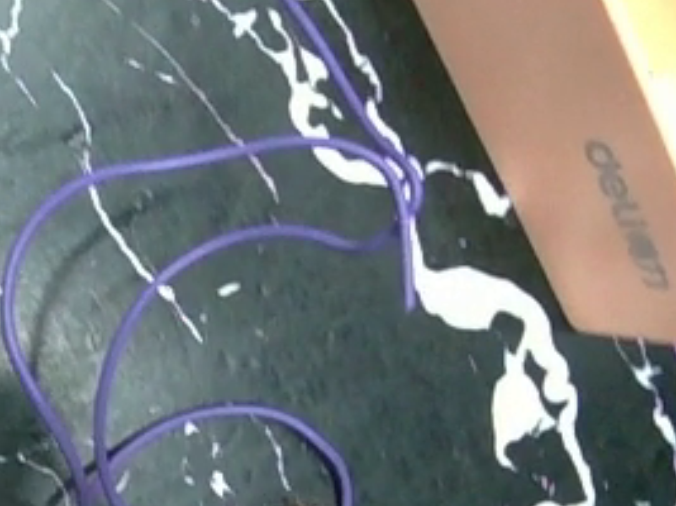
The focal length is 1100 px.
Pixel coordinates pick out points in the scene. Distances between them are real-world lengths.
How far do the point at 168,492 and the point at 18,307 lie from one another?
0.148 ft

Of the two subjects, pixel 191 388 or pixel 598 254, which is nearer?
pixel 191 388

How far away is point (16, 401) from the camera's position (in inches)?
7.11

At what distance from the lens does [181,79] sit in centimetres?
19.6

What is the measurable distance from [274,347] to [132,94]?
54mm

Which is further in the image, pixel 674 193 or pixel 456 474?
pixel 456 474

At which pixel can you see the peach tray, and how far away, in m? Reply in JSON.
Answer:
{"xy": [629, 196], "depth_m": 0.211}

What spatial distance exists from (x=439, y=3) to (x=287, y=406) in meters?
0.08

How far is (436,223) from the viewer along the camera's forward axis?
0.23m

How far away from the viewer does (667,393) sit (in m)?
0.26

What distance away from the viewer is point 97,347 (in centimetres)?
18.9

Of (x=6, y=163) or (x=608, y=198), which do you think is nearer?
(x=6, y=163)

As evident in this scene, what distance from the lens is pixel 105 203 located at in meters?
0.19

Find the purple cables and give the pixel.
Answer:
(107,363)

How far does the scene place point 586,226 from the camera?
225 mm

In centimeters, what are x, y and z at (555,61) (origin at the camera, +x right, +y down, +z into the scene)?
(3.5, -3.2, 20.5)

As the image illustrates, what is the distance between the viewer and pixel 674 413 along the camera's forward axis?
265 mm

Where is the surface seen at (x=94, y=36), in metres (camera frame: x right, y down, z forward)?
(-0.041, -0.037, 0.187)

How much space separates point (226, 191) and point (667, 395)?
11.8cm
